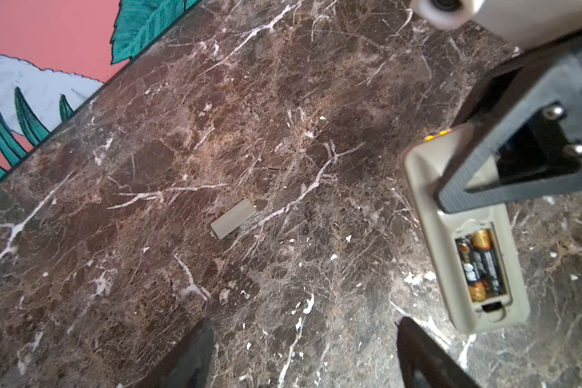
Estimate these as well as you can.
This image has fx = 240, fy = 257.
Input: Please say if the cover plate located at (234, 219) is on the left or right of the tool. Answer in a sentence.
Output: Relative to the gripper, the cover plate is on the left.
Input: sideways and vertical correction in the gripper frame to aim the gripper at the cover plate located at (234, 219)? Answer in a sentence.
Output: In the gripper frame, pointing the fingers straight at the cover plate located at (234, 219) calls for a shift of 85 mm left and 76 mm down.
